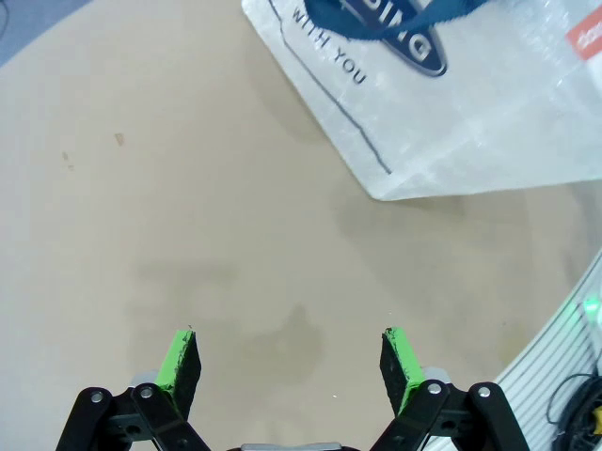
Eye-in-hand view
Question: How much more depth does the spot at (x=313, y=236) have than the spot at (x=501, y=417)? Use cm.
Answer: 21.0 cm

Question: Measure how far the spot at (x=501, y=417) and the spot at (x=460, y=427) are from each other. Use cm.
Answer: 1.6 cm

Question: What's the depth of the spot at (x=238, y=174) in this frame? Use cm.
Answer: 27.9 cm

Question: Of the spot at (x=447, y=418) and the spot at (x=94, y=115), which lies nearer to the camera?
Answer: the spot at (x=447, y=418)

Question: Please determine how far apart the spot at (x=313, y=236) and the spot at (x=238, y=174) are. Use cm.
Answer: 8.3 cm

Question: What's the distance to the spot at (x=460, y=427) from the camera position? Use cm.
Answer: 8.9 cm

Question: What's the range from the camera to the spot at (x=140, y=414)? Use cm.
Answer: 8.6 cm

